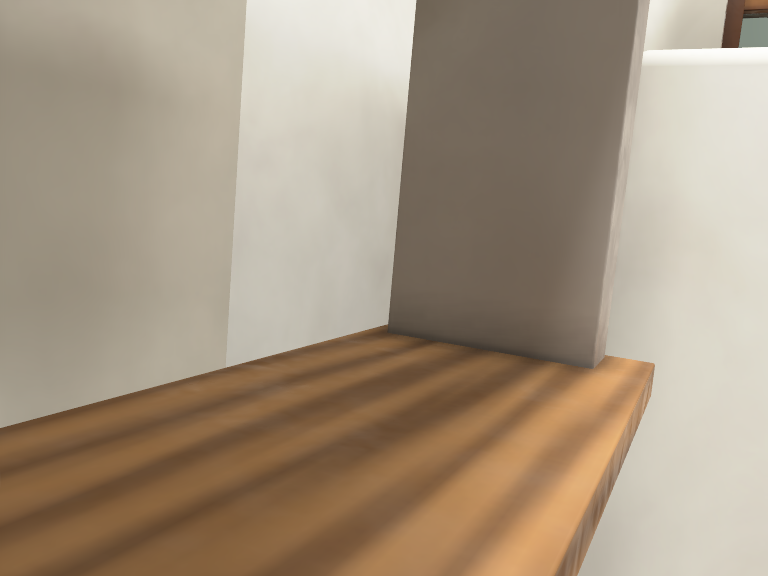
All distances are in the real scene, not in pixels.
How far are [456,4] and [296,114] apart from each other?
2.835 ft

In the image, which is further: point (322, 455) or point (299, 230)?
point (299, 230)

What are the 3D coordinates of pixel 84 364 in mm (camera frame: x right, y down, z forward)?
(-303, 77, 670)

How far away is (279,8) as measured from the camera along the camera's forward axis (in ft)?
4.170

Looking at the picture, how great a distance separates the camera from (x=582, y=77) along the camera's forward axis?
0.504m

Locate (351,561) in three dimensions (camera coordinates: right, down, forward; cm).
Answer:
(-1.0, 8.6, 20.8)

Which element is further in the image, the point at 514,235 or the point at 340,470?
the point at 514,235

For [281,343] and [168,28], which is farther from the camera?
[281,343]

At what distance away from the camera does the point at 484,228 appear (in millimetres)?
547

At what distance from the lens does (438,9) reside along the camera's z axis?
21.71 inches

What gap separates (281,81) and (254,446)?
1.126 meters

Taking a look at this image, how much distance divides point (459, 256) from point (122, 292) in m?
0.371

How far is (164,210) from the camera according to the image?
74.0 cm

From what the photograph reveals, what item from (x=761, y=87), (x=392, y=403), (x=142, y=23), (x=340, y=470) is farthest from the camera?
(x=761, y=87)

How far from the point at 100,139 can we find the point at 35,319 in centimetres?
18.5

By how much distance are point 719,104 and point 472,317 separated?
23.05 inches

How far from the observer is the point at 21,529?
210mm

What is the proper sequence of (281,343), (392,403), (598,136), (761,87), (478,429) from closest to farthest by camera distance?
(478,429) < (392,403) < (598,136) < (761,87) < (281,343)

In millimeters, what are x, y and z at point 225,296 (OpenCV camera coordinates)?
(-204, 11, 853)

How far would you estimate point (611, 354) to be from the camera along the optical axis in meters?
0.990

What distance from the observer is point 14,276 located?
0.590m

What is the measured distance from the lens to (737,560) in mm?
933

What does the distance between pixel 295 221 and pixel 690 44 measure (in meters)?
1.137
